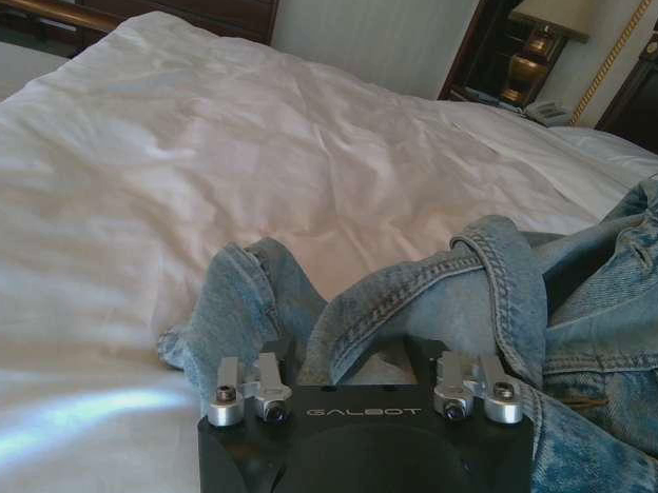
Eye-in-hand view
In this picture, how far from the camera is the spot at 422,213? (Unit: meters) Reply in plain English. The spot at 422,213 appears at a camera distance of 0.65 m.
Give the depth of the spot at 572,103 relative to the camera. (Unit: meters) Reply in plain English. From the viewpoint of this photo, the spot at 572,103 is 2.34 m away.
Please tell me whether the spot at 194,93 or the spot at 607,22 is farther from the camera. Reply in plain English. Of the spot at 194,93 and the spot at 607,22, the one sitting further away is the spot at 607,22.
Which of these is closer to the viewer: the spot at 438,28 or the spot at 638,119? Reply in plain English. Of the spot at 438,28 and the spot at 638,119, the one in front from the camera's view is the spot at 638,119.
